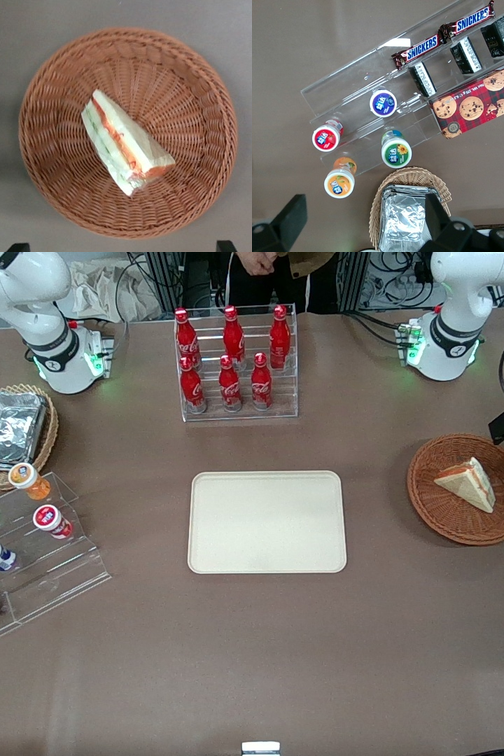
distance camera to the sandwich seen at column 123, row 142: 381 mm
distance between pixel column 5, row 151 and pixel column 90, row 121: 166 mm
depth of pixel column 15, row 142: 507 mm
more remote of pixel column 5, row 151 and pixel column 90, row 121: pixel column 5, row 151
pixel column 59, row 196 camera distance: 466 mm
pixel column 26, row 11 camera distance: 459 mm
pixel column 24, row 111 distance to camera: 434 mm
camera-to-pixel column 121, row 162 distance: 374 mm
